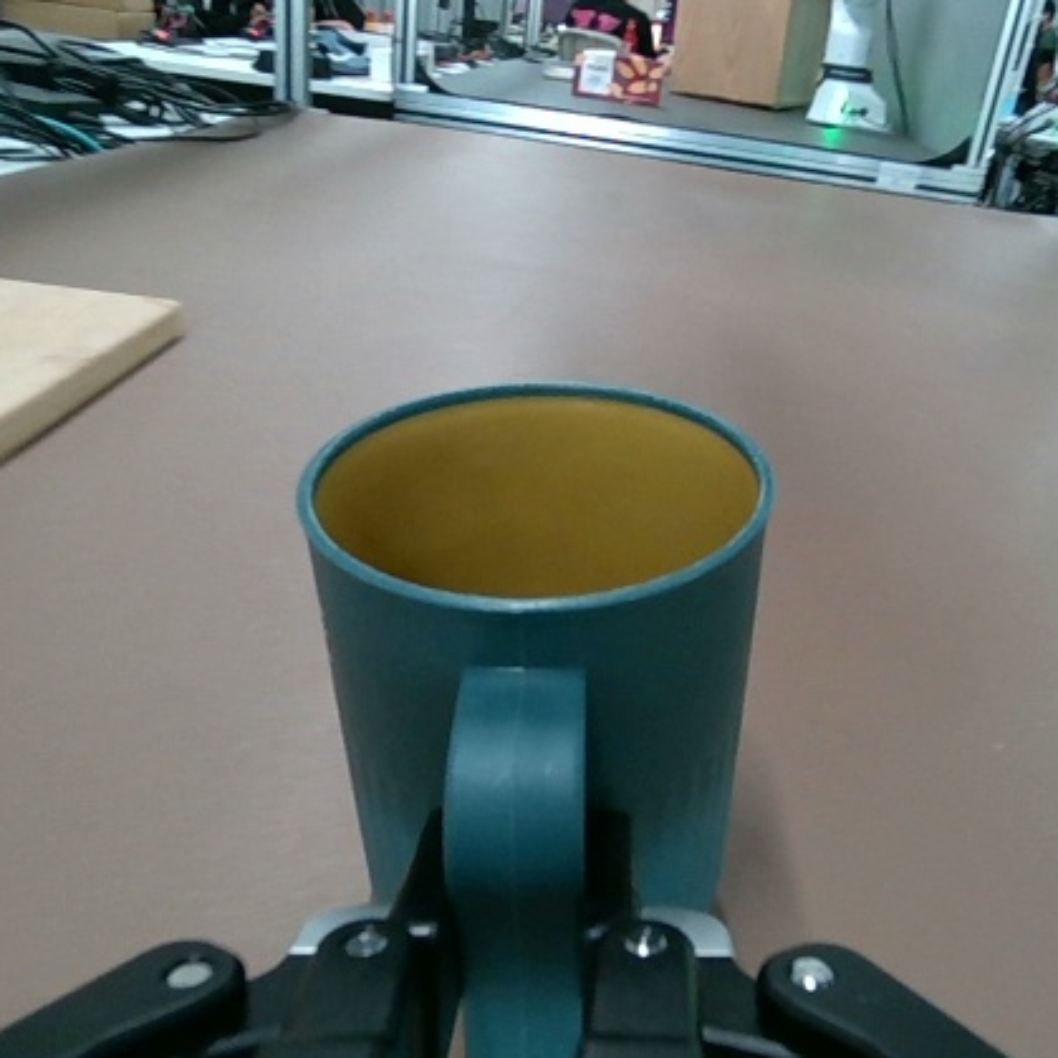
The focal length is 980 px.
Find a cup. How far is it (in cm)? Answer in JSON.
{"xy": [539, 551], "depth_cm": 18.9}
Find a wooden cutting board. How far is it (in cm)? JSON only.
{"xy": [16, 354], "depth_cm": 40.1}
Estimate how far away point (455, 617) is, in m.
0.129
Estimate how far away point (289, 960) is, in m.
0.122
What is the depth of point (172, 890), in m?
0.200
